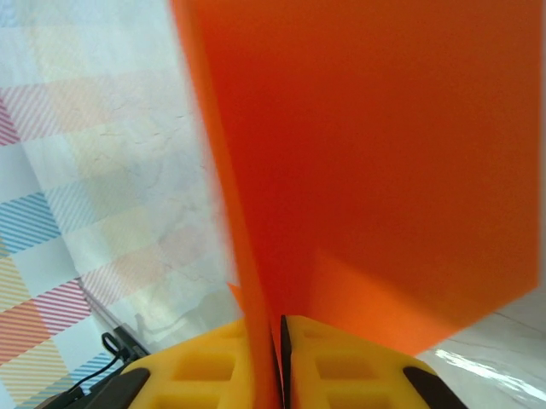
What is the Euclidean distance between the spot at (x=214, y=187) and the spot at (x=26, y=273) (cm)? Estimated: 58.8cm.
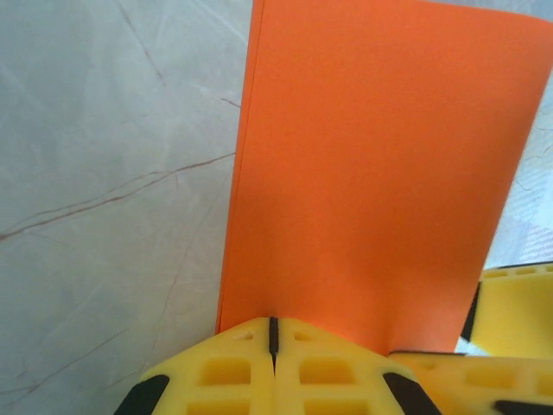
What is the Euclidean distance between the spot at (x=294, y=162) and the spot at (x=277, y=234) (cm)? Estimated: 1.8cm.
